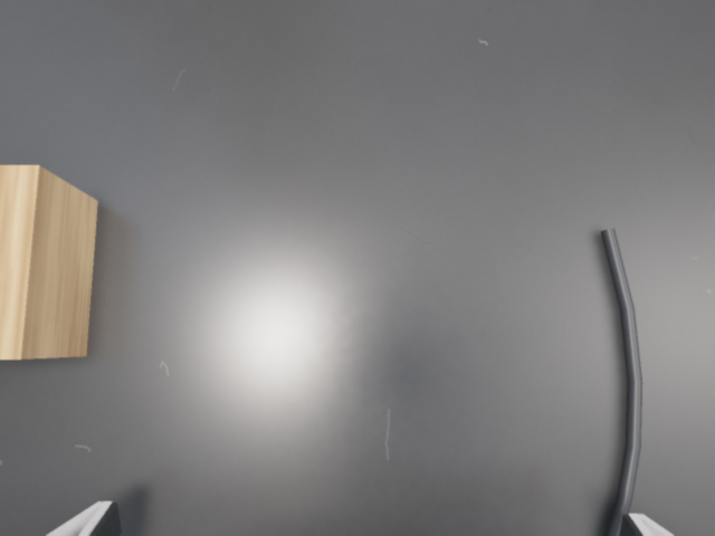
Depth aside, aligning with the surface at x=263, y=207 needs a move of 30 mm to the left and 63 mm up.
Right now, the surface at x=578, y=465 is 61 mm from the gripper tips.
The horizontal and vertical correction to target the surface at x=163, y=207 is 57 mm to the left and 63 mm up.
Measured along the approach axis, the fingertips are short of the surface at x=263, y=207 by 47 mm.
